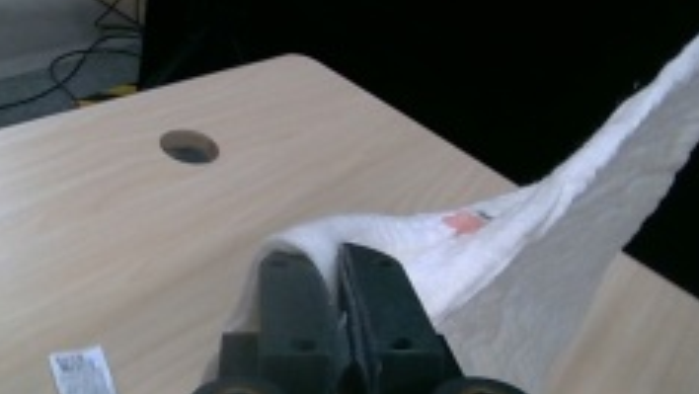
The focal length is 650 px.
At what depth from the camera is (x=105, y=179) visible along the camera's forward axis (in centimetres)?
45.4

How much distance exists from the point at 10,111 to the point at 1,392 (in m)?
1.483

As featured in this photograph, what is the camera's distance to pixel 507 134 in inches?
40.57

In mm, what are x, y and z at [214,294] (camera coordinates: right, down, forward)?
(-86, 62, 401)

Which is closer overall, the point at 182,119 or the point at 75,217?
the point at 75,217

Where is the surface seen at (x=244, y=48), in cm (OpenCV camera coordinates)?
(-21.0, -28.9, 127.7)

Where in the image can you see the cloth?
[537,235]

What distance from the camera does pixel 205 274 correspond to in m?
0.414

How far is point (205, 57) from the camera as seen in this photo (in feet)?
4.428

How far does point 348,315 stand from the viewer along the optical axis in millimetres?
98

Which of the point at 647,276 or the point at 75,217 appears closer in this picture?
the point at 75,217

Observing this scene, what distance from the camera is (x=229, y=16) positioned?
1.263 metres

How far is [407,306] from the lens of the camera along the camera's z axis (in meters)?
0.091

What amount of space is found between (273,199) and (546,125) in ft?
2.001

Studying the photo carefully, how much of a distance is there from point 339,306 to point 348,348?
14mm

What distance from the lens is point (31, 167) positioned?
43.7 centimetres

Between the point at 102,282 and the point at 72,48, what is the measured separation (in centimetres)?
173.4

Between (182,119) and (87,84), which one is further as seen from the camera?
(87,84)
